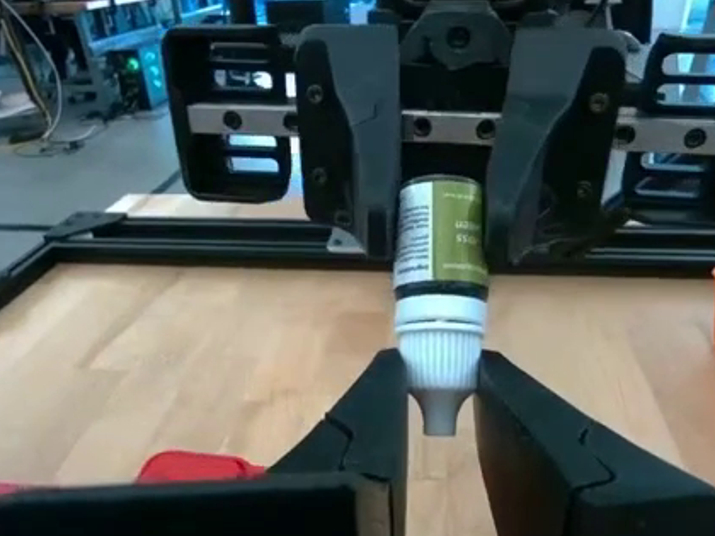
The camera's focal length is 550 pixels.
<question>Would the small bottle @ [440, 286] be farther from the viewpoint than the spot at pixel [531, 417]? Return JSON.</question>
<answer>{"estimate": true}</answer>
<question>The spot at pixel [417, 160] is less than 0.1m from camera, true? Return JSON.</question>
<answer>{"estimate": false}</answer>
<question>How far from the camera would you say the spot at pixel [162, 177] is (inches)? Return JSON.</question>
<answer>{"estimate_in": 124.4}</answer>
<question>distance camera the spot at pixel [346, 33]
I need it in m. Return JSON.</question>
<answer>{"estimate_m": 0.150}</answer>
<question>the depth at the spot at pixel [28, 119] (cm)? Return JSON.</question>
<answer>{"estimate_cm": 398.4}</answer>
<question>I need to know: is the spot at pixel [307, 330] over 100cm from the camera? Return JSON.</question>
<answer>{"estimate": false}</answer>
